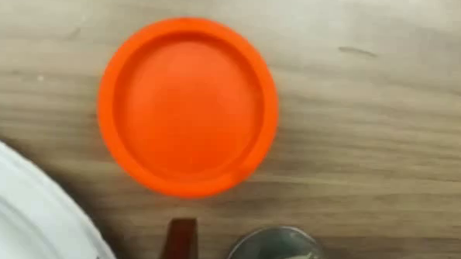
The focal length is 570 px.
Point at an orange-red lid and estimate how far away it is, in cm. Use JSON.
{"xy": [188, 112], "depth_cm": 16.2}
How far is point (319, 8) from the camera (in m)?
0.21
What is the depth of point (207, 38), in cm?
16.0
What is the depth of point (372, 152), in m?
0.22
